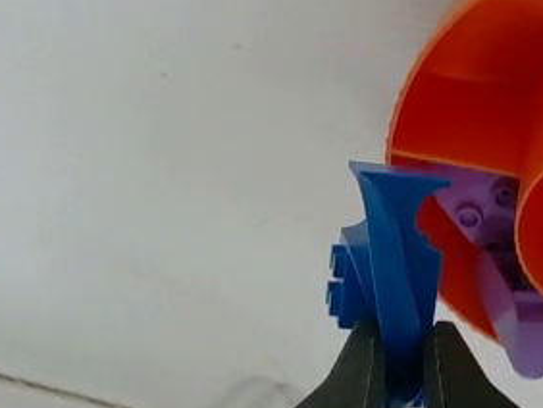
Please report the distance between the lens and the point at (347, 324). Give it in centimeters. 14.3
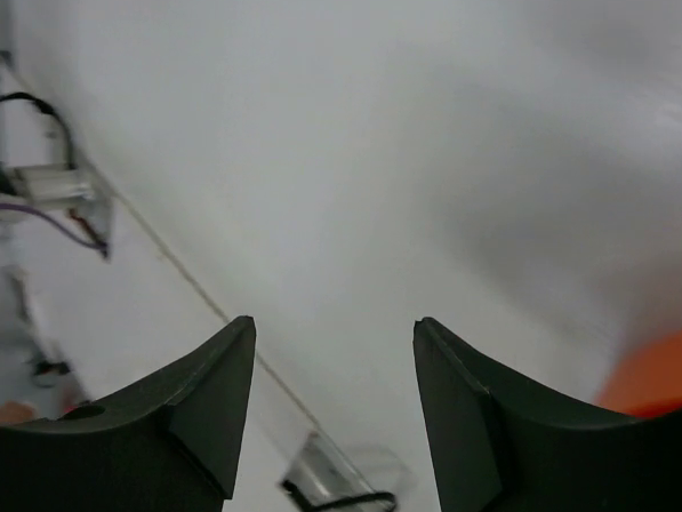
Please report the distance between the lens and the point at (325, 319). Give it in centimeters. 40.6
